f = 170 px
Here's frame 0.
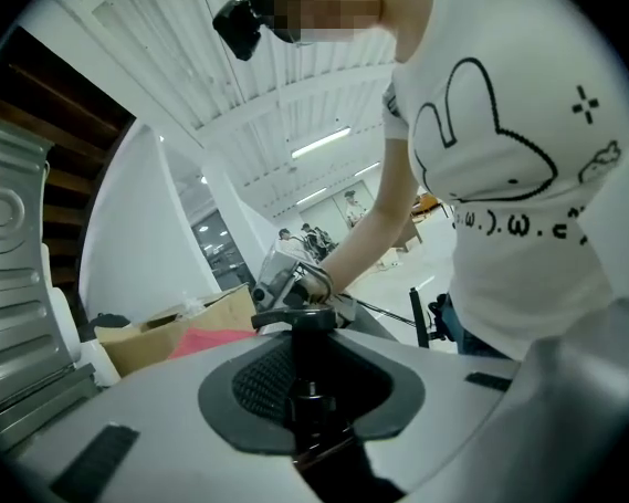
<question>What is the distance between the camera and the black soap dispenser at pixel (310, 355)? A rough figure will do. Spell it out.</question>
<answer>Nine centimetres.</answer>
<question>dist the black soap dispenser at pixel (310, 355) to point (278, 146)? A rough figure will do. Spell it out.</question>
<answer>Three hundred twenty-four centimetres.</answer>
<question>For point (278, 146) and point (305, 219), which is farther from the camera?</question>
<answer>Point (305, 219).</answer>
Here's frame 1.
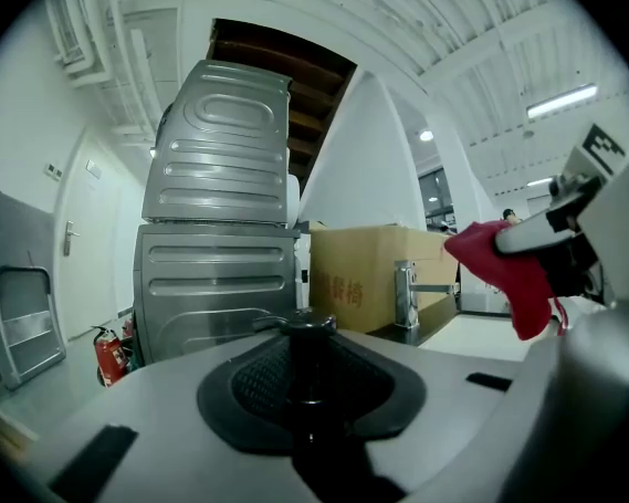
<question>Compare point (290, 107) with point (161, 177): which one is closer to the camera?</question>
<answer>Point (161, 177).</answer>
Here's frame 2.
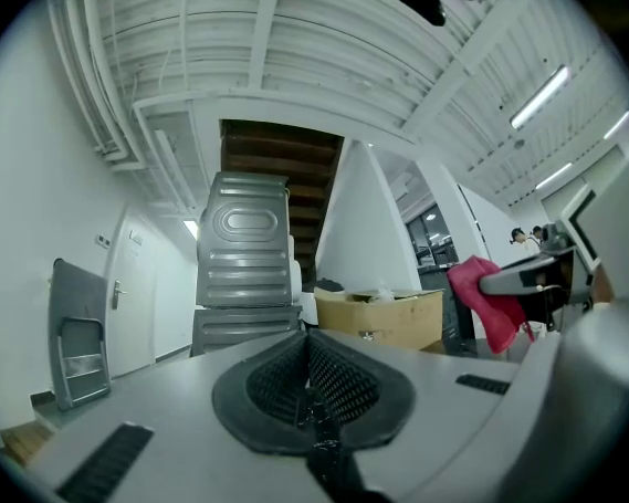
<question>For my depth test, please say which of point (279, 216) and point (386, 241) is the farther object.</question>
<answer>Point (386, 241).</answer>
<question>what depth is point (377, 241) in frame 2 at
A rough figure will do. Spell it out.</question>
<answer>One hundred thirty-six centimetres.</answer>
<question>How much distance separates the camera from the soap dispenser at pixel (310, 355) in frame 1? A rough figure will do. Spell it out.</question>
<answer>Ten centimetres.</answer>
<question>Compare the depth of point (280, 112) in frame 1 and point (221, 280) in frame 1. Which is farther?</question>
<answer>Point (280, 112) in frame 1.</answer>
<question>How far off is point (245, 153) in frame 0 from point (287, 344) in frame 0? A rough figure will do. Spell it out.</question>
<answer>Two hundred ninety-eight centimetres.</answer>
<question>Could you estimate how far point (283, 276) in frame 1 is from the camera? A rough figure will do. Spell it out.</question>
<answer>Fifty-four centimetres.</answer>
